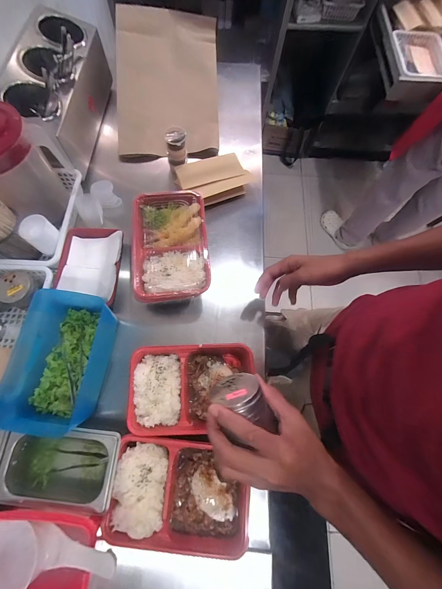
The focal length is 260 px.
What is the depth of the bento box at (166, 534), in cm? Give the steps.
Endpoints: (102, 517), (248, 516)
Actual size ≈ 23.6 cm
Size in pixels = √((248 - 102)² + (517 - 516)²) = 146 px
Distance = focal length × actual size / size in pixels = 260 × 23.6 / 146 = 42.0 cm
